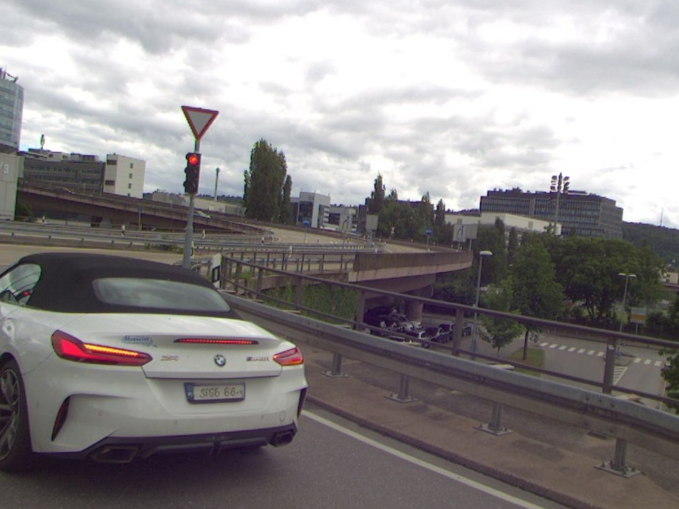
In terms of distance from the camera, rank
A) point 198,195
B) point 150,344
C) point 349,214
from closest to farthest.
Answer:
point 150,344 < point 198,195 < point 349,214

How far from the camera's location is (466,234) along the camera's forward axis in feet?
205

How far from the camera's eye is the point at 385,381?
8.43 meters

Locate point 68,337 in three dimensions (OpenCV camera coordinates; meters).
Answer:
(-1.56, 0.47, 4.17)

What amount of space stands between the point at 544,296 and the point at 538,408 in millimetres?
51160

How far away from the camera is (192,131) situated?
16.2 metres

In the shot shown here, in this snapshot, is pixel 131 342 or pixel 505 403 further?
pixel 505 403

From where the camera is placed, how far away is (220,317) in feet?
16.3

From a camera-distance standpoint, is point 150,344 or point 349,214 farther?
point 349,214

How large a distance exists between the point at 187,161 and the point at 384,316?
55817 mm

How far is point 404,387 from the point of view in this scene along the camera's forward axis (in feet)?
24.4

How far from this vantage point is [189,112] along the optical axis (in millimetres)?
16412

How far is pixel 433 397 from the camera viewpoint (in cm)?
771

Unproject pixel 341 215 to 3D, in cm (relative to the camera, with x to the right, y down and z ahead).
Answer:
(35, -362, 6686)

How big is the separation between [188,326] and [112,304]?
0.57m

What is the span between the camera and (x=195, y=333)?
440 cm

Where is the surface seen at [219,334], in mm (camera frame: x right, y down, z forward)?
(-759, 500, 4526)

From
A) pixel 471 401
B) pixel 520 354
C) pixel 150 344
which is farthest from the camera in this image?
pixel 520 354

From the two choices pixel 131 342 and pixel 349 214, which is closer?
pixel 131 342

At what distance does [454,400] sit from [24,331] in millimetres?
4675

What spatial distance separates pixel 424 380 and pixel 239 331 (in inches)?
102

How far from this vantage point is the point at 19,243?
33.8m

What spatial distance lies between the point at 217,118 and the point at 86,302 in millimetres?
12235
